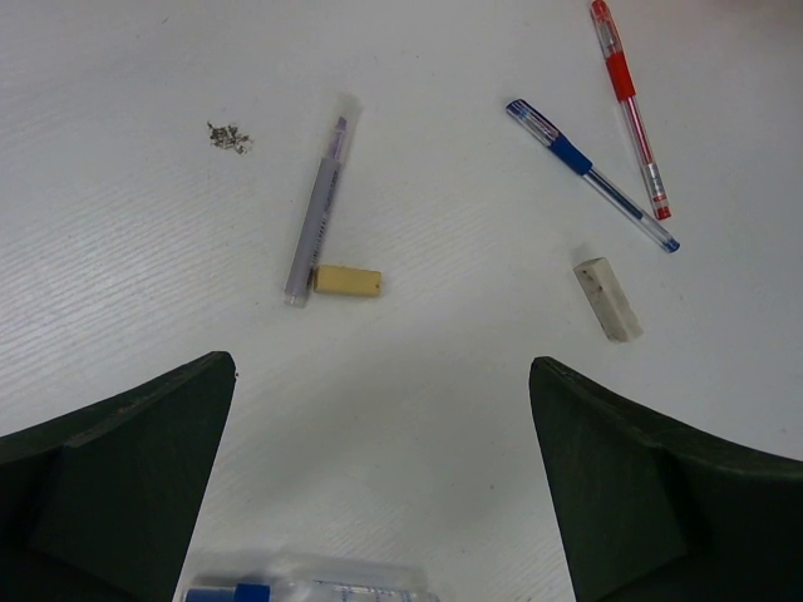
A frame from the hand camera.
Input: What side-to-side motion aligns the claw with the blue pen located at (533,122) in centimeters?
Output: right: 8.8 centimeters
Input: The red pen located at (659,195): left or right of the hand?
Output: right
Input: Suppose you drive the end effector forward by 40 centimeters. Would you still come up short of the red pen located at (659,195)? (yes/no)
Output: no
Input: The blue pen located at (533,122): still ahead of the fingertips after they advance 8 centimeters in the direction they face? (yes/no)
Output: yes
